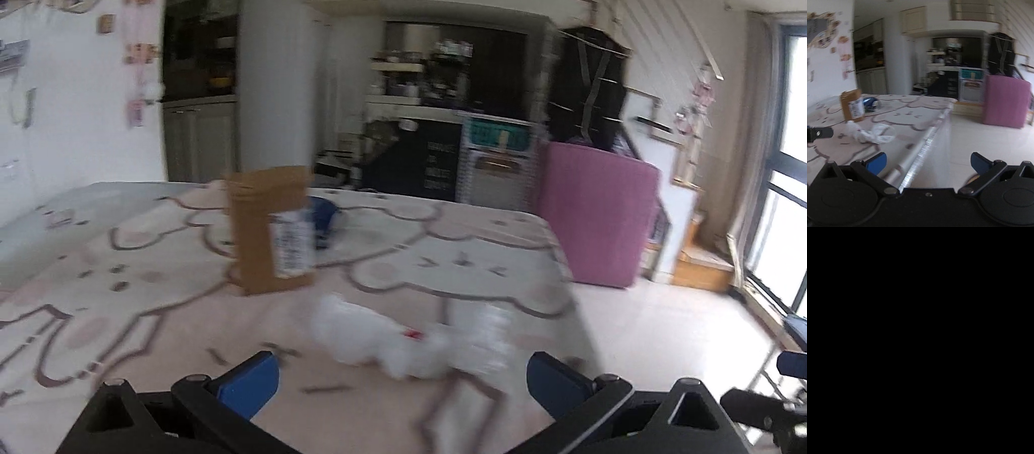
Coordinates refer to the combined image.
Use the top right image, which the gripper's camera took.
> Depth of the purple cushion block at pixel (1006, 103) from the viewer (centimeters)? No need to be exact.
159
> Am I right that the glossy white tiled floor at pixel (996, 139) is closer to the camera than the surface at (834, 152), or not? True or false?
False.
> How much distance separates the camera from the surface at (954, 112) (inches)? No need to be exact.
88
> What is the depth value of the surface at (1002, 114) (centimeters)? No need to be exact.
166
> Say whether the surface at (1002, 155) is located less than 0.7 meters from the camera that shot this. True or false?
False.
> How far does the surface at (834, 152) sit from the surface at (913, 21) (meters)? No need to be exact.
2.29
